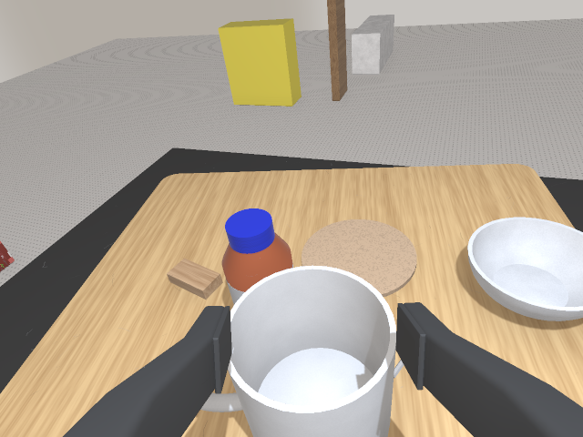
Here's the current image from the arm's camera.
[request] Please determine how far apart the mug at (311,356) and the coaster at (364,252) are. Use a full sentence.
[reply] The vector from the mug at (311,356) to the coaster at (364,252) has a length of 0.112 m.
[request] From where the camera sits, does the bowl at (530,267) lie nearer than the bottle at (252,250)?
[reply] no
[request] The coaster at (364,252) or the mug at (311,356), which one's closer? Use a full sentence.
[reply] For the mug at (311,356) versus the coaster at (364,252), closer to the camera is the mug.
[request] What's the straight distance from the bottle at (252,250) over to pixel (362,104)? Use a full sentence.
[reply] The real-world distance between the bottle at (252,250) and pixel (362,104) is approximately 2.463 m.
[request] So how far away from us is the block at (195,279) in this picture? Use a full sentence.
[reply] Looking through the camera, the block at (195,279) is about 0.331 m away.
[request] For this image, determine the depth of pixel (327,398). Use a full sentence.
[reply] From where the picture was taken, pixel (327,398) is about 0.242 m away.
